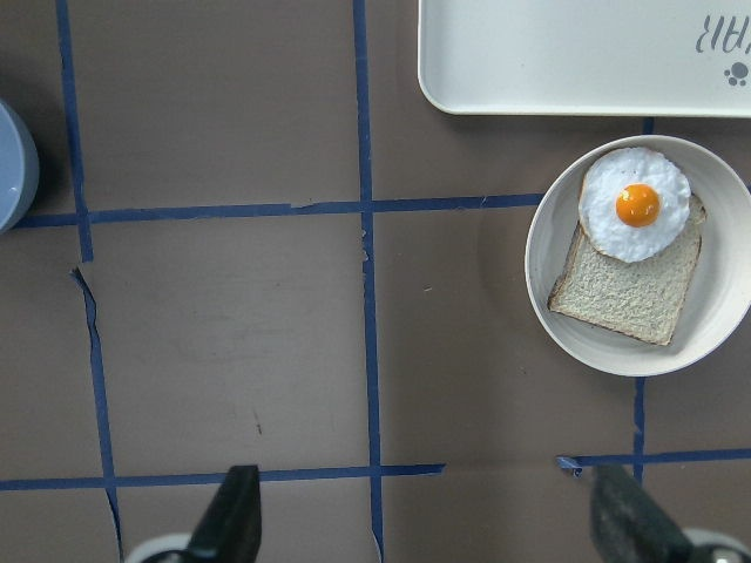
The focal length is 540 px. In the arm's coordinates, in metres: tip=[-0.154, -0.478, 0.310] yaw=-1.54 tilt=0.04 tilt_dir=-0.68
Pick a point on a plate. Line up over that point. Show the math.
Plate: at (718, 298)
Spot straight below the gripper: (386, 318)
Gap right in the picture ≈ 0.287 m
Gap up in the picture ≈ 0.013 m
Picture right, in the arm's axes = (cos(yaw), sin(yaw)) = (cos(-1.54), sin(-1.54)) = (0.031, -1.000)
Picture up, in the arm's axes = (-sin(yaw), cos(yaw)) = (1.000, 0.031)
Move = gap right · picture right + gap up · picture up = 0.287 · (0.031, -1.000) + 0.013 · (1.000, 0.031) = (0.022, -0.287) m
New position = tip + move = (-0.154, -0.478) + (0.022, -0.287) = (-0.132, -0.765) m
Distance to move = √(0.022² + (-0.287)²) = 0.288 m
Lined up before moving (within 0.02 m)? 0.288 ≥ 0.02, so no
